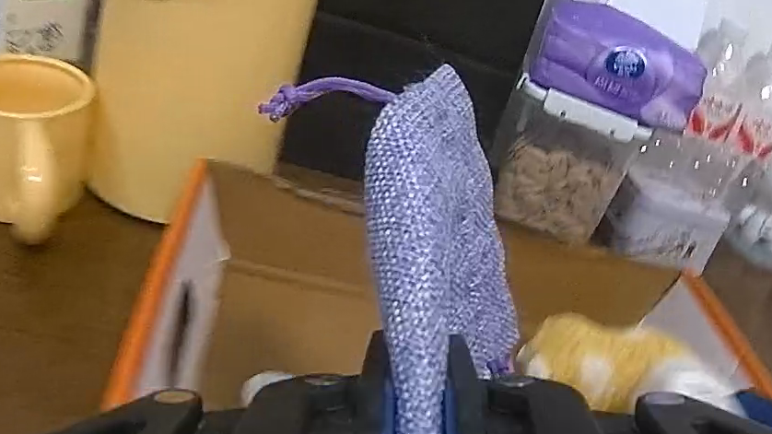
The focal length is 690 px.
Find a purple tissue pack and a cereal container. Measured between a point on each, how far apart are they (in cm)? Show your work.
Purple tissue pack: at (601, 55), depth ≈ 52.0 cm
Cereal container: at (565, 151), depth ≈ 56.1 cm
Offset across the image ≈ 7.7 cm
Depth offset = 56.1 - 52.0 = 4.1 cm
Total distance = √(offset across the image² + depth offset²) = √(7.7² + 4.1²) = 8.7 cm
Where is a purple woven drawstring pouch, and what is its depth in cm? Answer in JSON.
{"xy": [437, 260], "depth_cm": 13.8}
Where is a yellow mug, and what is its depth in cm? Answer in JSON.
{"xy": [43, 143], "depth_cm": 33.9}
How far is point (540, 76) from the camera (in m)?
0.539
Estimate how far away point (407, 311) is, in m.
0.129
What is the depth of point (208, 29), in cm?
37.8
